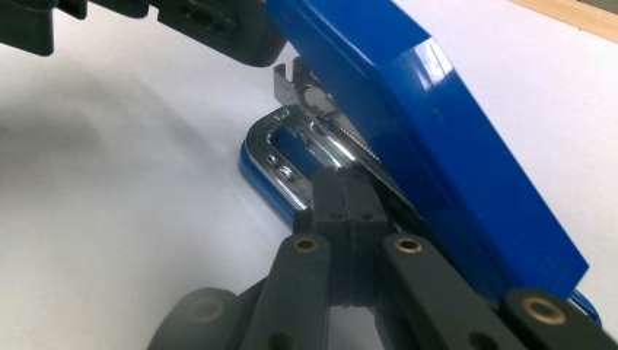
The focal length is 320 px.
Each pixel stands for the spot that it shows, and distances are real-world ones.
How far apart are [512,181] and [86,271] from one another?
0.136 meters

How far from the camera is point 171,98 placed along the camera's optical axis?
0.535 ft

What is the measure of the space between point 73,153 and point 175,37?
3.78 inches

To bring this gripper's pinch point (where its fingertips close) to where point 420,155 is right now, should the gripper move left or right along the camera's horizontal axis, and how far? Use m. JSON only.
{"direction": "right", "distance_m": 0.017}

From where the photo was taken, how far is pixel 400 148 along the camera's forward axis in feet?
0.235

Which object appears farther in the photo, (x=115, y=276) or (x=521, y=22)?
(x=521, y=22)

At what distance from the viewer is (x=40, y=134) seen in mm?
147

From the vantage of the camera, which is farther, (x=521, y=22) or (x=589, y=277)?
(x=521, y=22)

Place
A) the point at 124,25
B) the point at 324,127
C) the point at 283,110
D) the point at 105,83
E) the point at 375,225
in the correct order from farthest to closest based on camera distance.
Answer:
1. the point at 124,25
2. the point at 105,83
3. the point at 283,110
4. the point at 324,127
5. the point at 375,225

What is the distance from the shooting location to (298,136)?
4.67 inches

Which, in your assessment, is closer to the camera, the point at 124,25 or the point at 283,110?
the point at 283,110

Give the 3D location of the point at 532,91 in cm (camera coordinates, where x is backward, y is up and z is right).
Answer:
(-17.2, 4.5, 12.2)

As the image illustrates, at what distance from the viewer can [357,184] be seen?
0.275 ft

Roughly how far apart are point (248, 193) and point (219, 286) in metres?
0.038

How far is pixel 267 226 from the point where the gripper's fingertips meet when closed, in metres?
0.030

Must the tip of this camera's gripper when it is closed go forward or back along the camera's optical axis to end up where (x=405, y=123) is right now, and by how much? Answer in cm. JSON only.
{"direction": "back", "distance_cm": 4.1}

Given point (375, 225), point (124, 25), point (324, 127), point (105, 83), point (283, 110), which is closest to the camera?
point (375, 225)

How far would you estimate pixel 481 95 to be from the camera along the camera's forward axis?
0.169 metres

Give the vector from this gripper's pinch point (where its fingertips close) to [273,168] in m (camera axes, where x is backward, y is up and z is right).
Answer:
(-0.007, 0.009, -0.022)

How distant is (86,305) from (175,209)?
0.042m

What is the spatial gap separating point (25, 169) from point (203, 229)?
0.087 meters

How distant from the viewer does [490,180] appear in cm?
7.4

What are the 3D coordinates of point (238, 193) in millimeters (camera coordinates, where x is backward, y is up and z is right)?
(-131, -8, -29)

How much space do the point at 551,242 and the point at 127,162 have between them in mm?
152

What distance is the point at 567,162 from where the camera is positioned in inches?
5.63

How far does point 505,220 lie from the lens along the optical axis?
0.243ft

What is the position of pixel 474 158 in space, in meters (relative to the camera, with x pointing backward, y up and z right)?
(-0.073, 0.004, 0.038)
